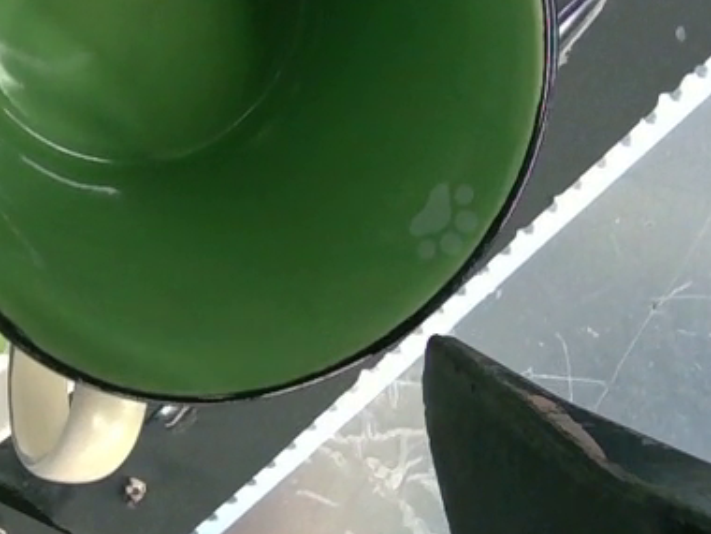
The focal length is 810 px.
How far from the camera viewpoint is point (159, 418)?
0.926 ft

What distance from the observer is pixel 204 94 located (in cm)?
20.6

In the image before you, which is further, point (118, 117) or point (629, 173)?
point (629, 173)

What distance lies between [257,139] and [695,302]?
22.7 centimetres

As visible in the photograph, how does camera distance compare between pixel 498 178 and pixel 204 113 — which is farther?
pixel 204 113

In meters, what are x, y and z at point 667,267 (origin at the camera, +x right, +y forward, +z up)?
(0.117, 0.342, 0.000)

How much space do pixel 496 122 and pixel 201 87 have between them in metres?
0.091

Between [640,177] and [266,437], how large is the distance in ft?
0.541

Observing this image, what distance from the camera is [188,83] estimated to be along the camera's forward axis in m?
0.204

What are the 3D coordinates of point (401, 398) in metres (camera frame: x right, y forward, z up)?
(0.016, 0.325, -0.051)

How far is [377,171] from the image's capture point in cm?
16.7

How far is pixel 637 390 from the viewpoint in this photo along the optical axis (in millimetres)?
371

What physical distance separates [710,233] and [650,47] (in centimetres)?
9.1

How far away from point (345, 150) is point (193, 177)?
51 mm

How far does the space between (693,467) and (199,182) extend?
141 mm

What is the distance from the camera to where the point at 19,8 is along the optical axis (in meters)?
0.178

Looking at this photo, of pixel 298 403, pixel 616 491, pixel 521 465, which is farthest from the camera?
pixel 298 403

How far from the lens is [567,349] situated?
34.5 centimetres

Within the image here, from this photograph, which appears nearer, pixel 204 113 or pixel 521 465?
pixel 521 465

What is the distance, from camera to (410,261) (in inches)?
6.09

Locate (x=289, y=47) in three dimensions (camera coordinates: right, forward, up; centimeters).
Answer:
(-1.7, 19.8, 5.4)

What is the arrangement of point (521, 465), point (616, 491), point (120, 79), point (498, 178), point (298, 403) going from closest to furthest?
point (616, 491) → point (521, 465) → point (498, 178) → point (120, 79) → point (298, 403)

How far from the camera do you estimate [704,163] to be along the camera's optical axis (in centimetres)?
32.2
